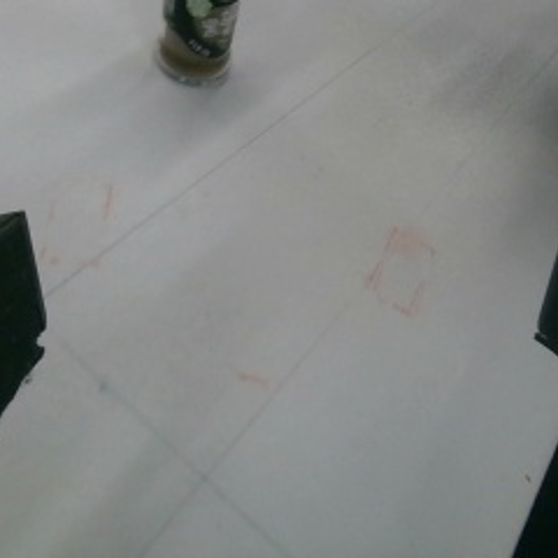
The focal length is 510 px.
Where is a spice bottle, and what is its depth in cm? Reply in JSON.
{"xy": [196, 61], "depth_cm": 26.1}
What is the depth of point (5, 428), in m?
0.170
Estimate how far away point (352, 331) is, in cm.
22.2
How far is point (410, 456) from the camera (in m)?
0.200
